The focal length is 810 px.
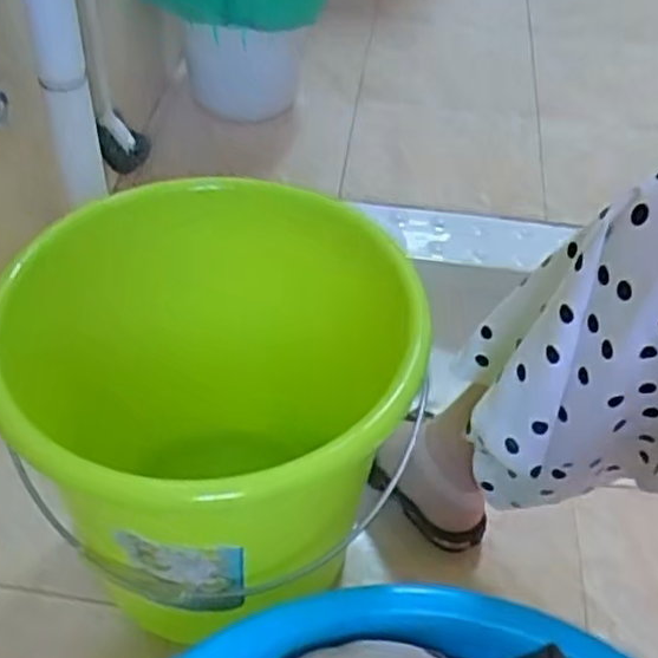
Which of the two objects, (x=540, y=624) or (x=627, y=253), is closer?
(x=627, y=253)

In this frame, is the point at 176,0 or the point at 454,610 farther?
the point at 176,0

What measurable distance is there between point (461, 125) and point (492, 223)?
11.05 inches

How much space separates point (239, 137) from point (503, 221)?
41.3cm

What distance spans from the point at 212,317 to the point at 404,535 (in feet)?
0.925

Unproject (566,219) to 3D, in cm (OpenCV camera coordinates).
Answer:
(33.9, -15.7, 115.5)

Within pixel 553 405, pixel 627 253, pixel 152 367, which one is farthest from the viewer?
pixel 152 367

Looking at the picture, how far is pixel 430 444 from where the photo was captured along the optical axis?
0.741m

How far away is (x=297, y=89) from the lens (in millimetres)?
1179

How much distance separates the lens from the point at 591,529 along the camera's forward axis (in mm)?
788

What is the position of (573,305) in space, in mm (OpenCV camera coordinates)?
(150, -15, 499)

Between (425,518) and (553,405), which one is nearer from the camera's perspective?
(553,405)

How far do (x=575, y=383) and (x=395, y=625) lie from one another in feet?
0.695

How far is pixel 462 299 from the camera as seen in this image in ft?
3.589

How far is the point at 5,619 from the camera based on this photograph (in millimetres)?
720

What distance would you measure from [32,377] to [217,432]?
177mm

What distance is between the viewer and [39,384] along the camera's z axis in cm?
72.8

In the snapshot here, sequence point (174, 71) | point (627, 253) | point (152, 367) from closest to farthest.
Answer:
point (627, 253) < point (152, 367) < point (174, 71)

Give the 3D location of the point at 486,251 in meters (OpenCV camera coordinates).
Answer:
(0.218, -0.109, 1.123)

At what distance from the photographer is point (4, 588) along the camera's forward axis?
0.735 m

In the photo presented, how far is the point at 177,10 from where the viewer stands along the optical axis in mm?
1142

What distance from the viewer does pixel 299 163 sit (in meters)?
1.259

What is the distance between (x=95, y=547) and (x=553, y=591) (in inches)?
16.71
